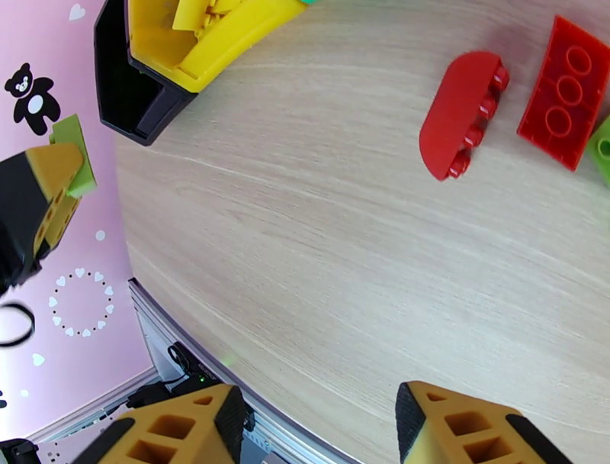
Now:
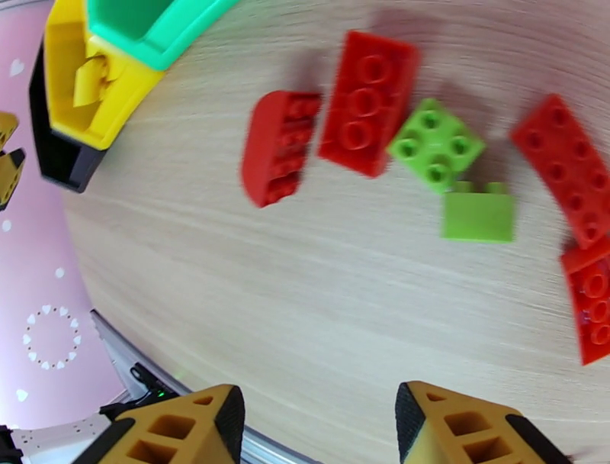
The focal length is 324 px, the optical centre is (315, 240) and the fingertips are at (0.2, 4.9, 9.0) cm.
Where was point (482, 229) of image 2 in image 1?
out of view
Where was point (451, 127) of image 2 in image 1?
out of view
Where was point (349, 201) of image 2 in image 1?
[523, 192]
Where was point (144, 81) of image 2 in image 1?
[279, 10]
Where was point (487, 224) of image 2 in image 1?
out of view
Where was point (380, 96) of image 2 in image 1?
[582, 89]
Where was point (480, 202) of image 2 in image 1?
out of view
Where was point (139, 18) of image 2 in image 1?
out of view
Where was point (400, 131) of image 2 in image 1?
[597, 128]
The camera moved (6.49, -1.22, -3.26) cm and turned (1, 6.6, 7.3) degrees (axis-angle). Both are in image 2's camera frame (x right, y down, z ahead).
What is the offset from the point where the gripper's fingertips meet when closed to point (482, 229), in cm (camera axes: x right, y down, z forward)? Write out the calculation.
Same point in image 1: out of view, so can't triangulate
Estimated depth ≈ 11.5 cm
Right of the camera ≈ 6.6 cm
Down from the camera ≈ -0.4 cm
Offset = (right, down, depth) - fingertips = (6.6, -0.4, 11.5) - (0.2, 4.9, 9.0) = (6.4, -5.3, 2.5) cm
Would closing now pinch that exact spot? no
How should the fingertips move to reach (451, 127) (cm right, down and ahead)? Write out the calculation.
Same point in image 1: out of view, so can't triangulate
Estimated depth ≈ 11.9 cm
Right of the camera ≈ 5.6 cm
Down from the camera ≈ -4.7 cm
Offset = (right, down, depth) - fingertips = (5.6, -4.7, 11.9) - (0.2, 4.9, 9.0) = (5.4, -9.6, 2.9) cm
Would closing now pinch that exact spot? no
